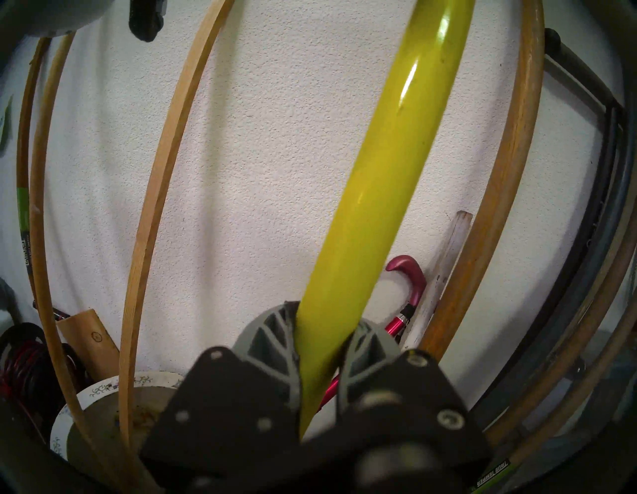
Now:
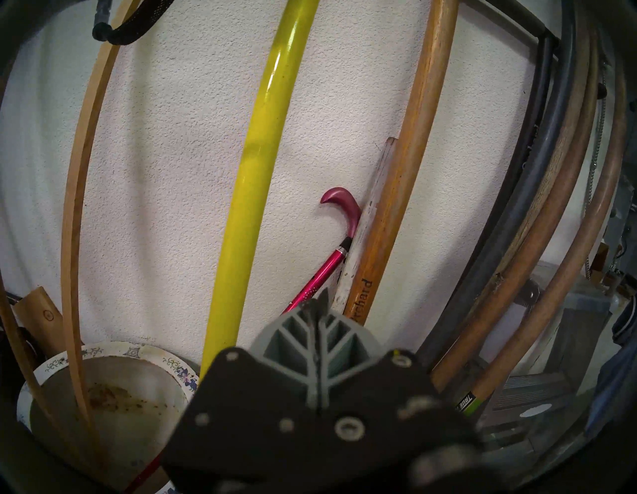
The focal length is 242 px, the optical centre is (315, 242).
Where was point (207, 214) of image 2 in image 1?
[272, 267]
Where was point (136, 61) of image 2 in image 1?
[211, 113]
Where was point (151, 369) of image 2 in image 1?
hidden
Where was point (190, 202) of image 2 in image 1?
[257, 256]
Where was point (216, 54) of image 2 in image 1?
[293, 117]
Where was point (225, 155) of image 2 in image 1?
[295, 216]
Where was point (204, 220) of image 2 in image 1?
[268, 273]
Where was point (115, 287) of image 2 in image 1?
[172, 322]
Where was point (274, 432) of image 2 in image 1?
on the gripper
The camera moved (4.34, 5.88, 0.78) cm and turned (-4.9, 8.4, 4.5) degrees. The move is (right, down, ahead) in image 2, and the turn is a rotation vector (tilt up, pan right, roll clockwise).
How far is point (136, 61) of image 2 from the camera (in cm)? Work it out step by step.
Match in image 1: (211, 113)
Lens distortion: too large to triangulate
Depth by eye ≈ 27.3 cm
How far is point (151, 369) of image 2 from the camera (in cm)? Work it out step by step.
Match in image 1: hidden, so can't triangulate
Depth by eye ≈ 45.0 cm
